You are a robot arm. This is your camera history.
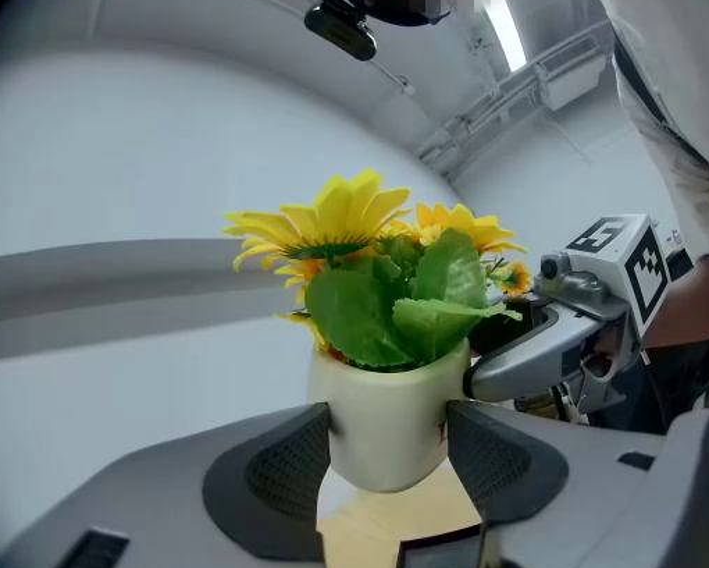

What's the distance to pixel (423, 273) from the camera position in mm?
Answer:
Estimated at 91 mm.
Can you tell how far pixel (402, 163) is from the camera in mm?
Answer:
Depth: 1765 mm.
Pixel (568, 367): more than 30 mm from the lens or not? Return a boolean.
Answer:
true
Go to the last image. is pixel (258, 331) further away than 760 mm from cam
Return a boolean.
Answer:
false
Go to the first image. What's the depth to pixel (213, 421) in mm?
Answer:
Maybe 393 mm.
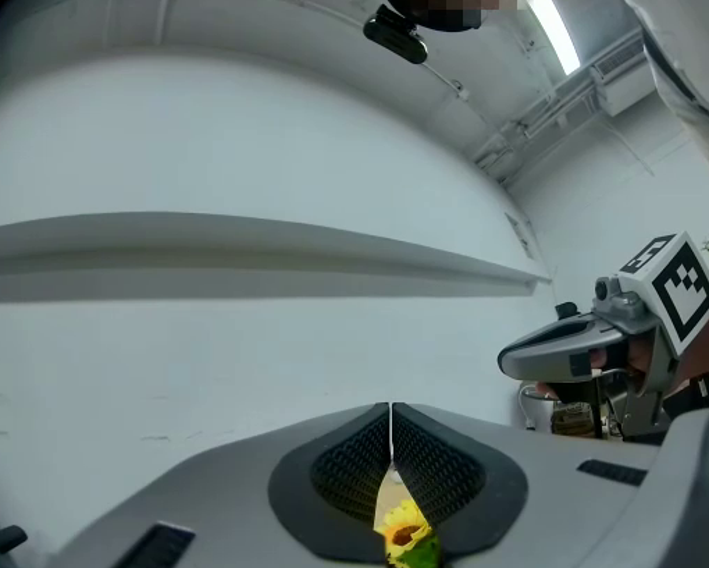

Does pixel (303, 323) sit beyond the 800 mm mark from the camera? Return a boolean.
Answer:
false
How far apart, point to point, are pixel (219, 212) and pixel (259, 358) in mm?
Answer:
~377 mm
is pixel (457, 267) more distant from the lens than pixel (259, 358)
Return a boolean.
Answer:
true
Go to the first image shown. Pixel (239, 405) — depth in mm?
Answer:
Pixel (239, 405) sits about 445 mm away.
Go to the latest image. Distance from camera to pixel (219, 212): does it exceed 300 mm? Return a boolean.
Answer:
true
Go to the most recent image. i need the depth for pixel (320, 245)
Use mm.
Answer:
Maybe 684 mm.
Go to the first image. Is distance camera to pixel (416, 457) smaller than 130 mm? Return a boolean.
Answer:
true
